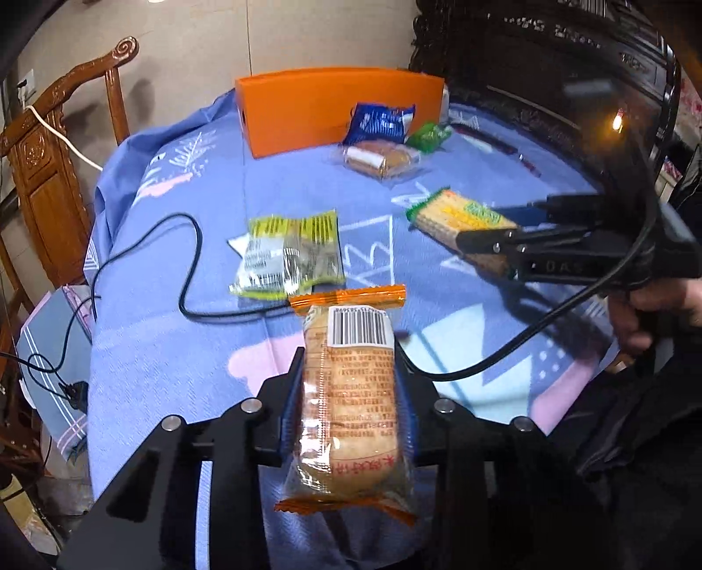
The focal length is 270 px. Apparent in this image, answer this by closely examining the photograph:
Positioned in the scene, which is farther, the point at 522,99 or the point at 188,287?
the point at 522,99

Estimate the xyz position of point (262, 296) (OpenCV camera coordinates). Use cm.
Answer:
(-5.7, 0.5, 17.5)

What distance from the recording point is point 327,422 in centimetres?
8.6

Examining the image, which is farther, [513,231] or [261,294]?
[261,294]

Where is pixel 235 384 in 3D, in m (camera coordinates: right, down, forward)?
(-0.065, 0.056, 0.142)

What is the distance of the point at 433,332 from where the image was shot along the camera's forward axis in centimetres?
16.5

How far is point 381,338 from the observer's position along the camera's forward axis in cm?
11.1

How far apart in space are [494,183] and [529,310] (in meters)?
0.221

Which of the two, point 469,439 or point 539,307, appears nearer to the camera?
point 469,439

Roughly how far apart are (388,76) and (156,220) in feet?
1.253

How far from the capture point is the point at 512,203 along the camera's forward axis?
279mm

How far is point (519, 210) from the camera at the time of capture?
0.187 m

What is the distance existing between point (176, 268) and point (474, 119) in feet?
2.321

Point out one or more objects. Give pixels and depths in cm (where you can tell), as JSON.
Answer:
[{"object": "black cable", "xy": [191, 272]}, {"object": "orange-edged biscuit pack", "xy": [351, 395], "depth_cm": 9.3}, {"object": "blue tablecloth", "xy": [176, 351], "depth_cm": 15.3}, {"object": "wooden chair", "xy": [53, 167]}]

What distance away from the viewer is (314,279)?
179mm

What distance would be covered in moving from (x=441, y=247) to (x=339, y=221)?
0.094 meters

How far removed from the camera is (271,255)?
0.180 metres

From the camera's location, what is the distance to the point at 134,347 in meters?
0.152
